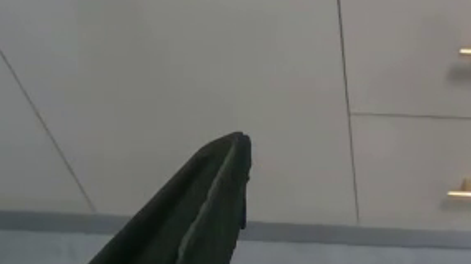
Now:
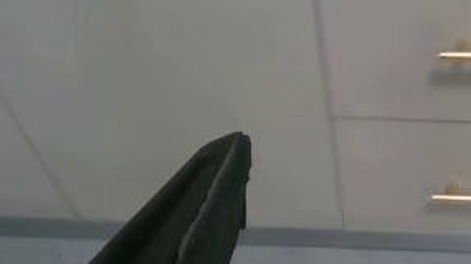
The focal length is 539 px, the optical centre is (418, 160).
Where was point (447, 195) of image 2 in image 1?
[462, 192]
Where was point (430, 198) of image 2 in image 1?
[446, 195]
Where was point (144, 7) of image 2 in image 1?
[166, 2]
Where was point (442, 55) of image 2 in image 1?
[462, 51]
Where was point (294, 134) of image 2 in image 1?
[311, 130]
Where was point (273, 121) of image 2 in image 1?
[290, 117]
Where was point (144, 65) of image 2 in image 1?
[164, 60]
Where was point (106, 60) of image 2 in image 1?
[126, 55]
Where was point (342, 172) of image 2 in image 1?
[357, 168]
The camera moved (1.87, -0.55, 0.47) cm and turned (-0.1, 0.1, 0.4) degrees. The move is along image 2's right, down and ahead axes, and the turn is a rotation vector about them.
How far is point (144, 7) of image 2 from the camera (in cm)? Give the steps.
In image 1: (166, 2)
Lens distortion: small
With the camera's turn undone = (166, 2) rotated by (0.1, -0.1, -0.4) degrees = (164, 3)
Shift in x = 164 − 144 = 20 px
Pixels from centre = 164 − 418 = -254 px
Depth = (focal length × move right − pixels from centre × move ahead) ÷ shift = (539 × 1.87 − (-254) × 0.47) ÷ 20 = (1007.93 − (-119.38)) ÷ 20 = 1127.31 ÷ 20 = 56.4 cm
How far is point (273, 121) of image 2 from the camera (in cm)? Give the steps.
In image 1: (290, 117)
Lens distortion: small
With the camera's turn undone = (290, 117) rotated by (0.1, -0.1, -0.4) degrees = (289, 117)
Shift in x = 289 − 273 = 16 px
Pixels from centre = 289 − 418 = -129 px
Depth = (focal length × move right − pixels from centre × move ahead) ÷ shift = (539 × 1.87 − (-129) × 0.47) ÷ 16 = (1007.93 − (-60.63)) ÷ 16 = 1068.56 ÷ 16 = 66.8 cm
